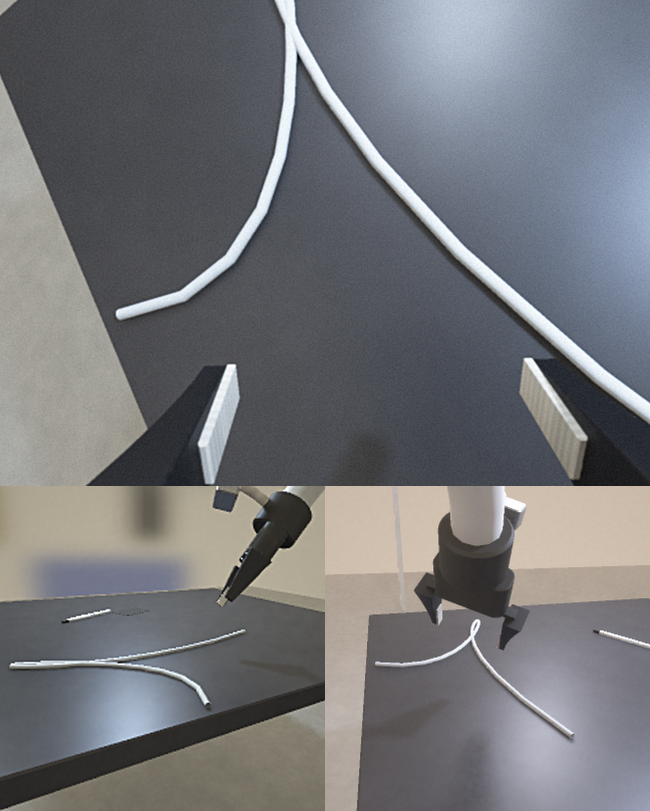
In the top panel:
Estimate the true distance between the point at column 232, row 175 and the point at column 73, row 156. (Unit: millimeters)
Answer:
Somewhere around 123 mm.
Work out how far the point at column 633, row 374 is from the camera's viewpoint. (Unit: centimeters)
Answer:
It's roughly 18.4 cm from the lens.
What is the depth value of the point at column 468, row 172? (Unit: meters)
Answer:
Its depth is about 0.222 m.
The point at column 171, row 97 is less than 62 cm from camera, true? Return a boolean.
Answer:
True
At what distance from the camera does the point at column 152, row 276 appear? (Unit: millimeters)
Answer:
The depth is 264 mm.
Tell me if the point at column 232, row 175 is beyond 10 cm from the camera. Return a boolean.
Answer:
True
